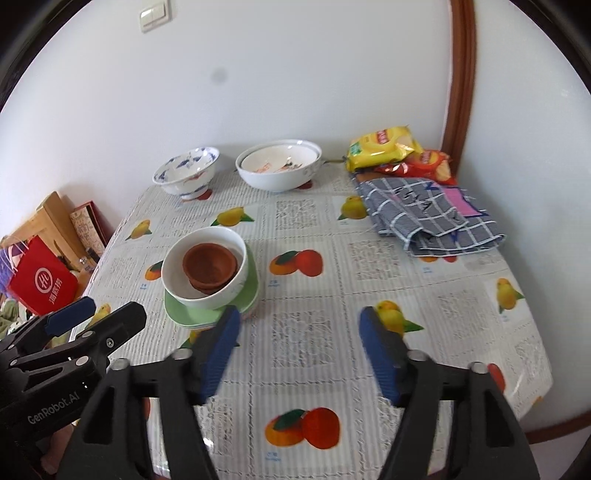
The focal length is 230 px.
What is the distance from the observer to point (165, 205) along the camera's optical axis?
1.665 ft

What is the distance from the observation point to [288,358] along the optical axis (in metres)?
0.257

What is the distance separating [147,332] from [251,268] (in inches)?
7.99

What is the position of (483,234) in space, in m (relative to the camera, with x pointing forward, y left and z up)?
(0.321, -0.340, 0.031)

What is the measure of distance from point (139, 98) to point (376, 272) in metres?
0.722

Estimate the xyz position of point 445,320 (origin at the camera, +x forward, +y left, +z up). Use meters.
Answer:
(0.266, -0.207, -0.099)

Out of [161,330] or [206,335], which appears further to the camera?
[161,330]

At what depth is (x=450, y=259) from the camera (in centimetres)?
33.8

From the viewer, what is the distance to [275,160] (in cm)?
55.6

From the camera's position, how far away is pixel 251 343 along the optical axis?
0.895ft

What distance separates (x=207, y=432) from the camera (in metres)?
0.188

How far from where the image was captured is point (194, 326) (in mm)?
251

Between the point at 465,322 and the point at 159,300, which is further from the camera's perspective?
the point at 159,300

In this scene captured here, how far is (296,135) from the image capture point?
0.563 meters

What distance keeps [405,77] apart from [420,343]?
0.635m

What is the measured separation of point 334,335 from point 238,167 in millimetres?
402

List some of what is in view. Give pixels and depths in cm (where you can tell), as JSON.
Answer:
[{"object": "red bag", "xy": [43, 281]}, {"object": "checked cloth", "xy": [432, 218], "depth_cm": 37.1}, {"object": "wide white bowl", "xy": [277, 166], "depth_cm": 55.5}, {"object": "blue-patterned footed bowl", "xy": [187, 174]}]
